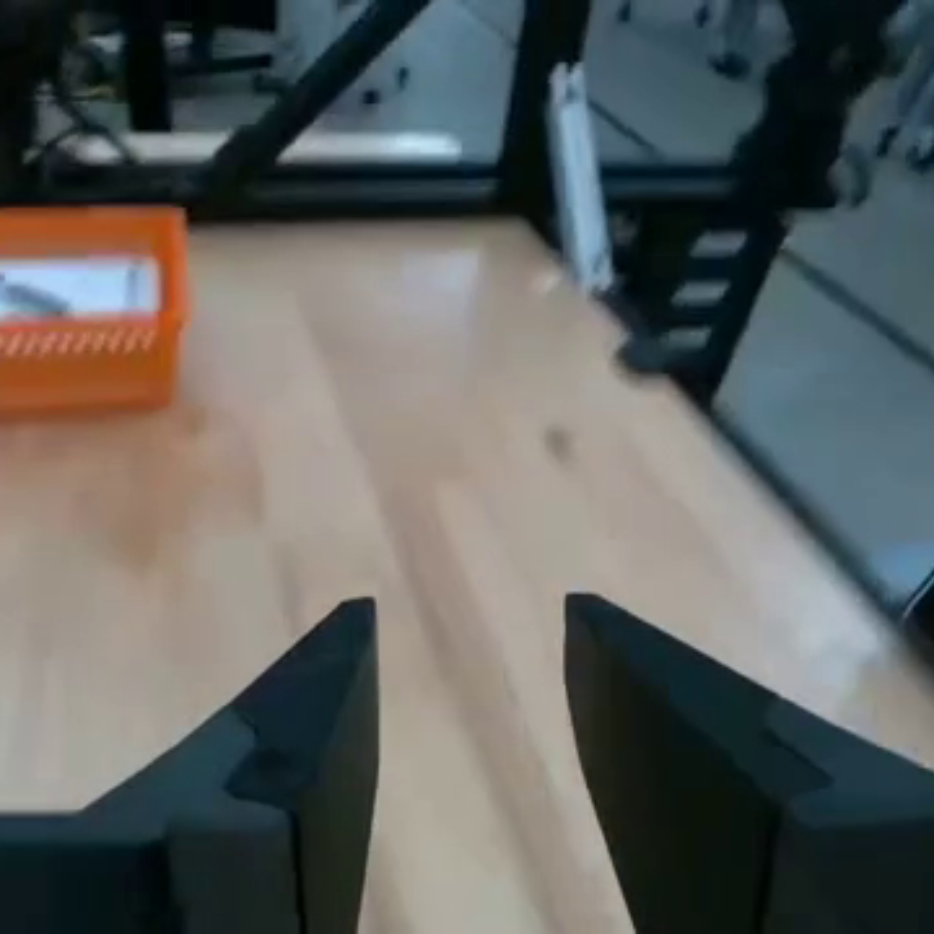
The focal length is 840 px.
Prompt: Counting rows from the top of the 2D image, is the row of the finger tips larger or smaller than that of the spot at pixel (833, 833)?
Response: smaller

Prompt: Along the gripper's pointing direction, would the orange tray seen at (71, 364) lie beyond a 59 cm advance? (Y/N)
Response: N

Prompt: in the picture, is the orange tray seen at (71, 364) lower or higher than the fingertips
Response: higher

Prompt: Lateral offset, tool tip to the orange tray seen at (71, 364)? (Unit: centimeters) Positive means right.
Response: -15

